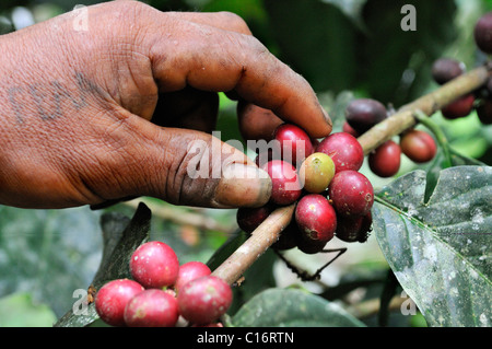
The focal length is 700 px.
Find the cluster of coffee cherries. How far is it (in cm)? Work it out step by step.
Position in the image: (163, 292)
Edge pixels: (96, 293), (231, 291)
Size in pixels = √((231 − 96)² + (293 − 291)²) = 135 px
Physical size ≈ 3.9 cm
Depth = focal length × physical size ÷ size in pixels = 700 × 3.9 ÷ 135 = 20.2 cm
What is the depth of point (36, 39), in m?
0.255
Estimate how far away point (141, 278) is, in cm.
20.9
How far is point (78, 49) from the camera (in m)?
0.248
